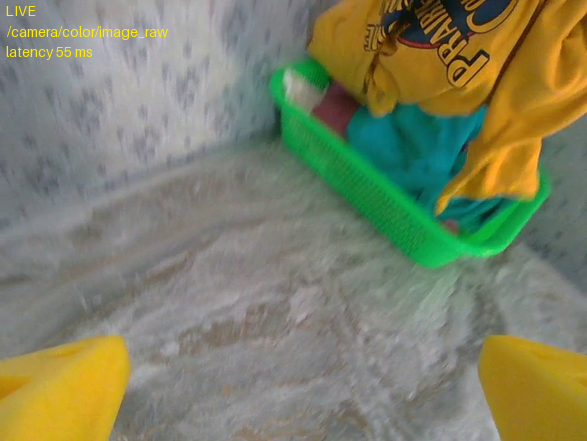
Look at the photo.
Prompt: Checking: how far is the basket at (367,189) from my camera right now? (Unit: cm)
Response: That's 44.2 centimeters.

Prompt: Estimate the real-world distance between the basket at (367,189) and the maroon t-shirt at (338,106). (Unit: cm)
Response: roughly 15.1 centimeters

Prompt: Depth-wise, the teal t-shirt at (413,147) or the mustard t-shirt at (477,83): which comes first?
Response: The mustard t-shirt.

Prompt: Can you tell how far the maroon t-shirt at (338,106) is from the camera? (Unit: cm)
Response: About 52.0 centimeters.

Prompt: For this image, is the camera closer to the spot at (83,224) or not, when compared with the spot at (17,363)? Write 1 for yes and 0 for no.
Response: 0

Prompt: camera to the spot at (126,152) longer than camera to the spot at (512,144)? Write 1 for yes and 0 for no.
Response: 1

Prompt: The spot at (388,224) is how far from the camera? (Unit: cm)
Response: Close to 45.6 centimeters.

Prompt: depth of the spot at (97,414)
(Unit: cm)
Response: Somewhere near 8.2 centimeters.

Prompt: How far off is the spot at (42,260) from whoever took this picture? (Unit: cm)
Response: The spot at (42,260) sits about 35.8 centimeters away.

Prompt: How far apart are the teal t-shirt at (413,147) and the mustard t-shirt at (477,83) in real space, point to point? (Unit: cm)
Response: Looks like 21.0 centimeters.

